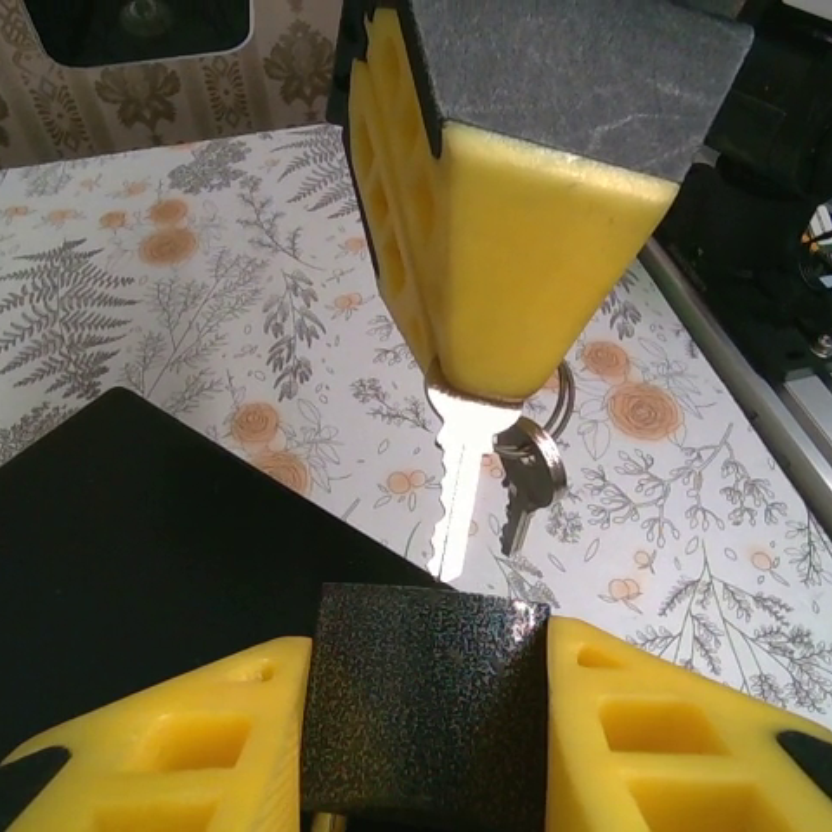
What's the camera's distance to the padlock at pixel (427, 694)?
8.4 cm
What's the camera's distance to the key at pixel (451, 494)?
9.9 cm
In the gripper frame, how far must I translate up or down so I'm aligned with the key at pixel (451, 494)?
up 1.8 cm
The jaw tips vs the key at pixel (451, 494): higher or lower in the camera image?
lower
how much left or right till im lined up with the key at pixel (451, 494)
right 0.5 cm
